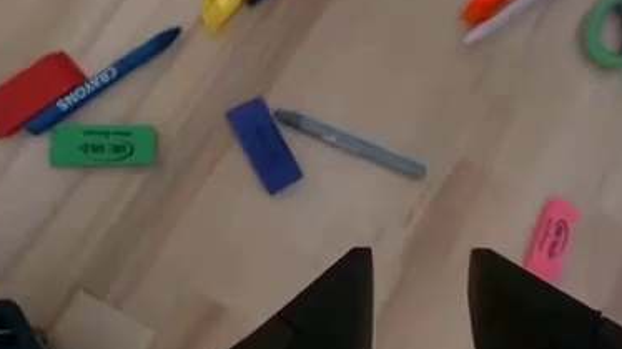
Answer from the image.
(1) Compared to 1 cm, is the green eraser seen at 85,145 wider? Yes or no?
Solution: yes
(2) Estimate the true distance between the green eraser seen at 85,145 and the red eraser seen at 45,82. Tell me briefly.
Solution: Roughly 3.6 cm in a straight line.
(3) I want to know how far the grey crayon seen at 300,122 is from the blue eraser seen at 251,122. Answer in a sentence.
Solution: My estimate is 2.5 cm.
